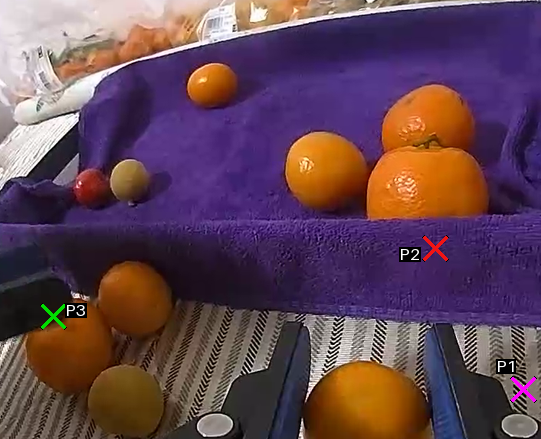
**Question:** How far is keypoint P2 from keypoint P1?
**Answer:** Close to 53 mm.

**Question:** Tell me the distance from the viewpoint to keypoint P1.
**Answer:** It's 122 mm away.

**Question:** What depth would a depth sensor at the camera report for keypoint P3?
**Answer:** Approximately 161 mm.

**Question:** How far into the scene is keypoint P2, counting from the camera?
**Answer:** That's 136 mm.

